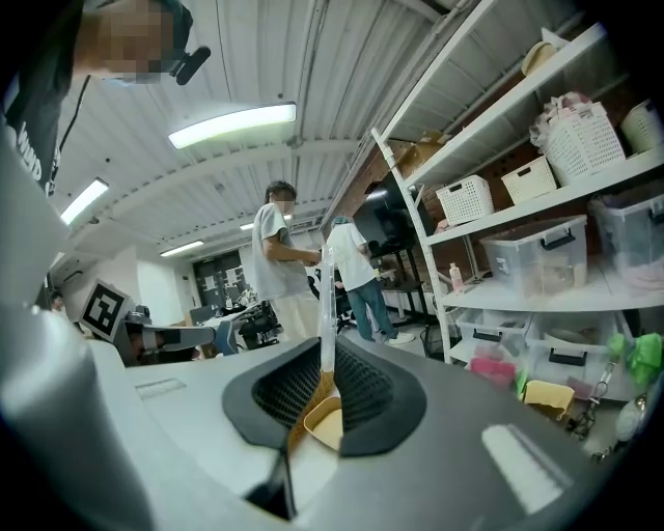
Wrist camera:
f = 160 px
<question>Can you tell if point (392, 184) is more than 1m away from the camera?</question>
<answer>yes</answer>
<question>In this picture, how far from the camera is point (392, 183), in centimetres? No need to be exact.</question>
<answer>about 125cm</answer>
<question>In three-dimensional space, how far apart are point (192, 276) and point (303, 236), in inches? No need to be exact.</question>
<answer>about 155in</answer>
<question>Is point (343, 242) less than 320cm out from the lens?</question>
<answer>yes</answer>
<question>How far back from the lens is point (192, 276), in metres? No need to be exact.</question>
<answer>about 4.23m</answer>
